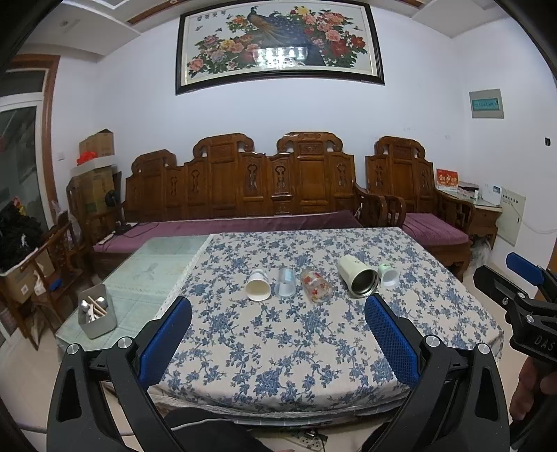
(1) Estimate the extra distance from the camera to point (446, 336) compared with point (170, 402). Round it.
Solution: 6cm.
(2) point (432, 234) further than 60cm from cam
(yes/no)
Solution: Yes.
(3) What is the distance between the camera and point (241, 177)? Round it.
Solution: 165cm.
